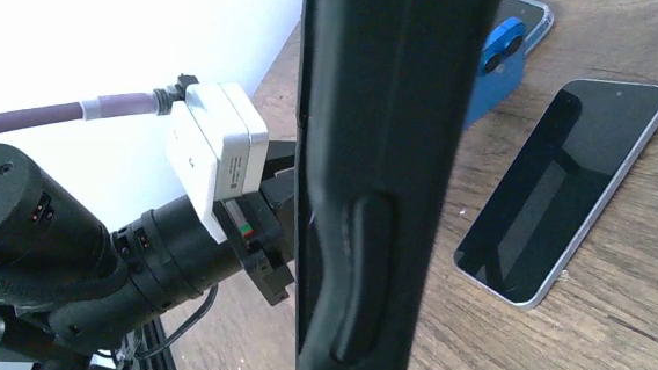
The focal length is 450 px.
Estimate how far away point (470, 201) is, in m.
0.328
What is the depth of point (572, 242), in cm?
25.3
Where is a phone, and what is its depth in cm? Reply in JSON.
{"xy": [599, 123], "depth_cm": 26.9}
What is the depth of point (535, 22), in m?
0.340
